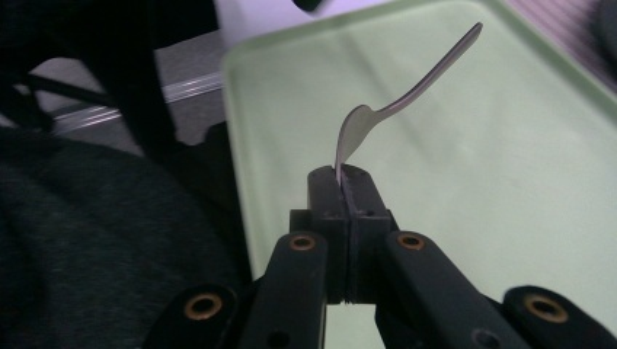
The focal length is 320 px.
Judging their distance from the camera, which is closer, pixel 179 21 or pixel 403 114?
pixel 403 114

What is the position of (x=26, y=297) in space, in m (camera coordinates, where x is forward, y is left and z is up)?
(0.168, 0.150, -0.066)

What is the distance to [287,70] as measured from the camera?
28.9 centimetres

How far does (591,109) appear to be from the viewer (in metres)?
0.228

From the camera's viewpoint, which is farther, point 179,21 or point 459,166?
point 179,21

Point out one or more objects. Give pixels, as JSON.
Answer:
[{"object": "utensil", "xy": [409, 95]}]

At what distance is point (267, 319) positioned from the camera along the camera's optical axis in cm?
5.1

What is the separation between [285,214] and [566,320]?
173mm

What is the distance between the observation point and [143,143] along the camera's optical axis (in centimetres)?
43.5

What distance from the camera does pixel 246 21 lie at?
34.0cm

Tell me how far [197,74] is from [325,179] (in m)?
1.332

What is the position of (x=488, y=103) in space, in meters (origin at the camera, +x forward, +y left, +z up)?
(0.243, -0.140, 0.054)

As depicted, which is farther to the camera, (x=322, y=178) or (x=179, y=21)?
(x=179, y=21)

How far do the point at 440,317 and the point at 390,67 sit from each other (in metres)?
0.259

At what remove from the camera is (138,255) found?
18.9 cm

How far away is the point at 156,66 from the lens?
0.381 meters

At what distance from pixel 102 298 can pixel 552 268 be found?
247 millimetres

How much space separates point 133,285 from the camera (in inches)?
6.84
